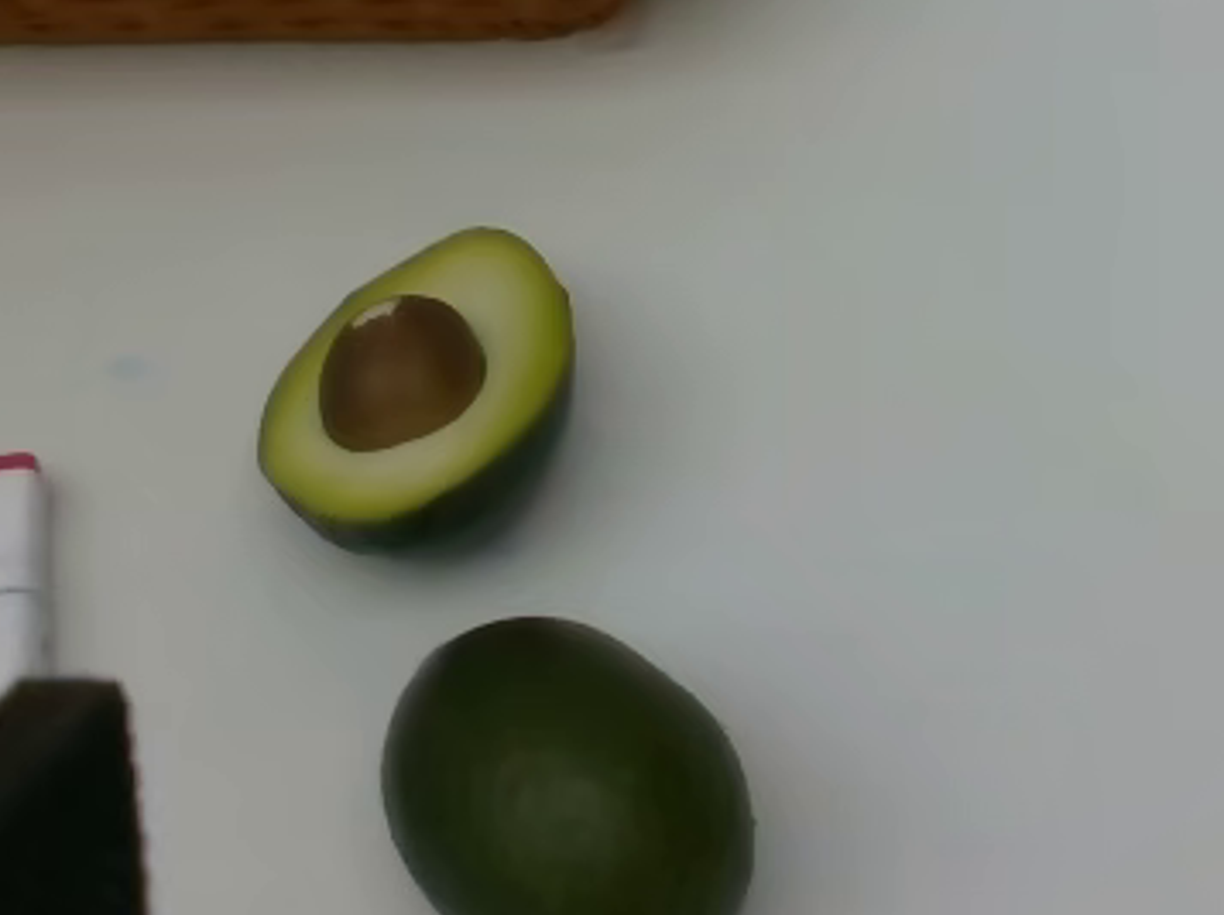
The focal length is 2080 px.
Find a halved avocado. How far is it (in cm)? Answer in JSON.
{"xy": [413, 423], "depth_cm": 42.7}
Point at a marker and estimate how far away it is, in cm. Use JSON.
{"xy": [8, 604], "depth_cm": 43.5}
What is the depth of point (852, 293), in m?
0.503
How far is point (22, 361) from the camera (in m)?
0.487
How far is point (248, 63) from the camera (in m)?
0.554
